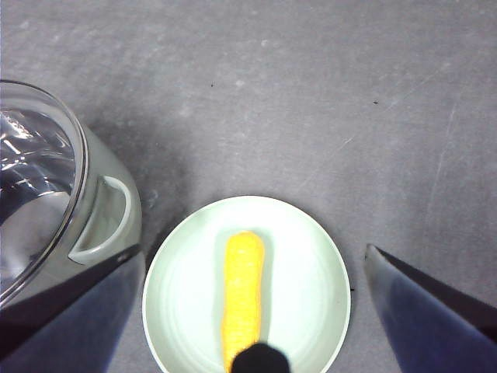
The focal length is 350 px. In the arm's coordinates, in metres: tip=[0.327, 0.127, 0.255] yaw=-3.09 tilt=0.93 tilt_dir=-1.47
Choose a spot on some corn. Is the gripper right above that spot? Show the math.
Corn: pixel (242, 298)
Going straight down, the gripper lands at: (268, 345)
Gap right in the picture ~ -0.022 m
Gap up in the picture ~ 0.034 m
Picture right, in the arm's axes = (cos(yaw), sin(yaw)) = (cos(-3.09), sin(-3.09)) = (-0.999, -0.052)
Picture up, in the arm's axes = (-sin(yaw), cos(yaw)) = (0.052, -0.999)
Move = gap right * picture right + gap up * picture up = -0.022 * (-0.999, -0.052) + 0.034 * (0.052, -0.999) = (0.024, -0.033) m
Target = tip + move = (0.327, 0.127) + (0.024, -0.033) = (0.351, 0.094) m
Length of the move = sqrt(0.024**2 + (-0.033)**2) = 0.041 m
Lined up (within 0.02 m)? 0.041 >= 0.02, so no
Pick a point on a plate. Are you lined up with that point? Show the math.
Plate: pixel (311, 263)
Going straight down, the gripper lands at: (268, 345)
Gap right in the picture ~ 0.046 m
Gap up in the picture ~ 0.076 m
Picture right, in the arm's axes = (cos(yaw), sin(yaw)) = (cos(-3.09), sin(-3.09)) = (-0.999, -0.052)
Picture up, in the arm's axes = (-sin(yaw), cos(yaw)) = (0.052, -0.999)
Move = gap right * picture right + gap up * picture up = 0.046 * (-0.999, -0.052) + 0.076 * (0.052, -0.999) = (-0.042, -0.078) m
Target = tip + move = (0.327, 0.127) + (-0.042, -0.078) = (0.285, 0.049) m
Length of the move = sqrt((-0.042)**2 + (-0.078)**2) = 0.089 m
Lined up (within 0.02 m)? 0.089 >= 0.02, so no
